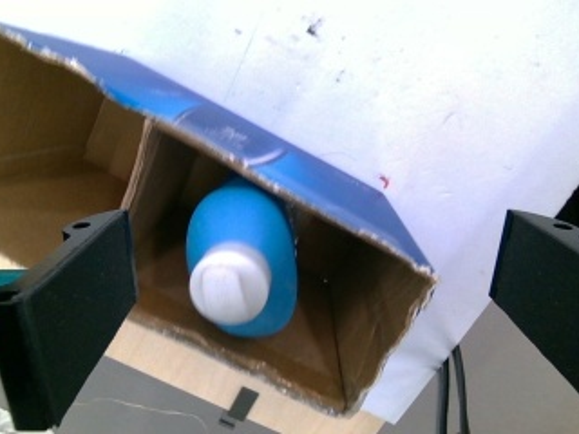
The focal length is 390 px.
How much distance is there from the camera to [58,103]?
0.271m

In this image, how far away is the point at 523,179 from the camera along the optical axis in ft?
1.101

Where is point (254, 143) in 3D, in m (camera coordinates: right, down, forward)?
(-0.022, -0.045, 0.241)

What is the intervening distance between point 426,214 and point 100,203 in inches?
10.53

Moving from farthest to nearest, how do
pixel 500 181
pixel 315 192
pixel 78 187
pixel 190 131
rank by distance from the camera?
pixel 500 181
pixel 78 187
pixel 315 192
pixel 190 131

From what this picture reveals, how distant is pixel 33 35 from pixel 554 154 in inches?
14.78

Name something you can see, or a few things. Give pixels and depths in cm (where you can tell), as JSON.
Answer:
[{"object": "open blue cardboard box", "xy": [303, 181]}, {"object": "white cap", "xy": [241, 264], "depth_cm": 15.1}]

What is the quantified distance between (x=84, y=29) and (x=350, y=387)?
0.336 meters

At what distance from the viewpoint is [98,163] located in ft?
1.122

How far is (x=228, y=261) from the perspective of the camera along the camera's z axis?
15.1cm

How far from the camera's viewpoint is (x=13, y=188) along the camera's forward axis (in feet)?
0.799

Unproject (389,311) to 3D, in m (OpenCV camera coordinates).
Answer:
(0.056, 0.053, 0.221)

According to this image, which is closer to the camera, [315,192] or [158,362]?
[315,192]

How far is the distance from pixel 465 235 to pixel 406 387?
0.170m

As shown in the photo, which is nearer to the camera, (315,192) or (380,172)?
(315,192)

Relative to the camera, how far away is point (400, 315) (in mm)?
206

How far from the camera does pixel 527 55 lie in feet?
1.008

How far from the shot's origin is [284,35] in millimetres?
311
